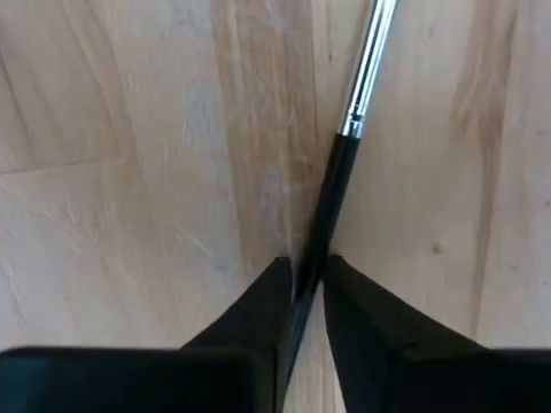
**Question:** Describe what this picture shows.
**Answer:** A slim black-and-silver tool, resembling a paintbrush, lies on a pale wooden surface between the two dark fingers of a gripper.

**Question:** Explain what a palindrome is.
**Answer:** A palindrome is a word or phrase that reads the same forwards and backwards, such as "level".

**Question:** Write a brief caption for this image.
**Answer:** Gripper over a slim brush-like tool

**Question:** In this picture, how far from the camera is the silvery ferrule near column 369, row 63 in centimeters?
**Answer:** Estimated at 8.7 cm.

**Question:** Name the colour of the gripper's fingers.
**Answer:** Black

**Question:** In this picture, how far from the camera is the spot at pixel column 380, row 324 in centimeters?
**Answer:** I'd say 6.7 cm.

